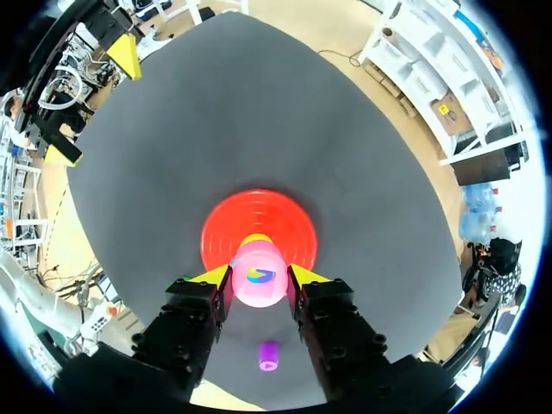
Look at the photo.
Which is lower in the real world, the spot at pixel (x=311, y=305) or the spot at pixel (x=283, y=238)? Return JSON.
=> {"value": "spot at pixel (x=283, y=238)"}
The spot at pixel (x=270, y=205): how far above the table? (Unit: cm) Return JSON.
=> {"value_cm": 1.9}
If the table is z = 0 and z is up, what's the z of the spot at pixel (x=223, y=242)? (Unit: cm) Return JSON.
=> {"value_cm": 2.1}
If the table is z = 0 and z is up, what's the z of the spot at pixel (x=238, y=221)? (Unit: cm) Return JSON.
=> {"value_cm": 2.0}
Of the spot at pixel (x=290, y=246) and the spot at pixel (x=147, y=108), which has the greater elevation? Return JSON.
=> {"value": "spot at pixel (x=290, y=246)"}
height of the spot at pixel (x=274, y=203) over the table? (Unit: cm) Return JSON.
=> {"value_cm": 1.9}
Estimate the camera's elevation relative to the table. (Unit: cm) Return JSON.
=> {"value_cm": 26.7}
